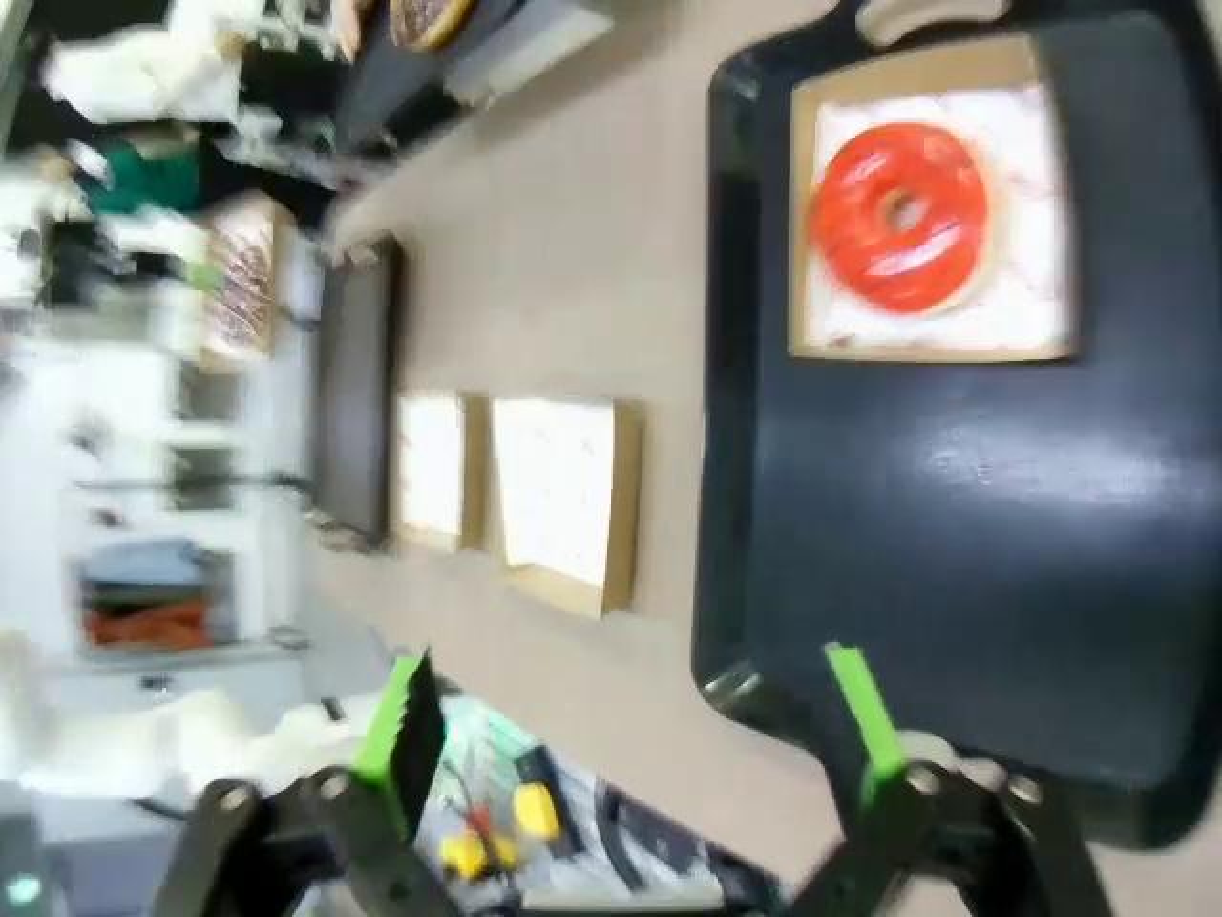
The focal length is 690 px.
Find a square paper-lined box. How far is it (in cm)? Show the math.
Location: (566, 453)
Endpoints: (561, 605), (568, 401)
Span in pixels = sqrt((568 - 561)**2 + (605 - 401)**2) = 204 px
True span ~ 14.4 cm
Distance = focal length * true span / span in pixels = 690 * 14.4 / 204 = 48.7 cm
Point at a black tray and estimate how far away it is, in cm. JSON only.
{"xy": [999, 526], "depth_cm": 27.4}
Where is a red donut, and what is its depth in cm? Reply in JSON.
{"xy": [902, 199], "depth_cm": 26.7}
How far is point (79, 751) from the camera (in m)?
0.628
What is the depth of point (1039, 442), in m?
0.259
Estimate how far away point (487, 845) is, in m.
0.848
